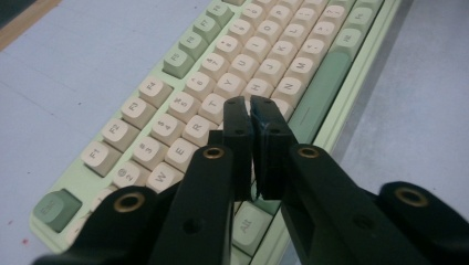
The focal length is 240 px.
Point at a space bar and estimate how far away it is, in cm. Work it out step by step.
Pixel: (305, 123)
Opposite edges: (306, 89), (331, 102)
Size in the image = sqrt((331 - 306)**2 + (102 - 89)**2) = 28 px
Real size ~ 1.7 cm
Depth = focal length * real size / size in the image = 240 * 1.7 / 28 = 14.6 cm
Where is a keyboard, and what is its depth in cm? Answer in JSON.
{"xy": [287, 51], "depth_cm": 16.9}
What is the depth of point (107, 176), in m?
0.15
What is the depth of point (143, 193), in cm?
6.4
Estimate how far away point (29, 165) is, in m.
0.20
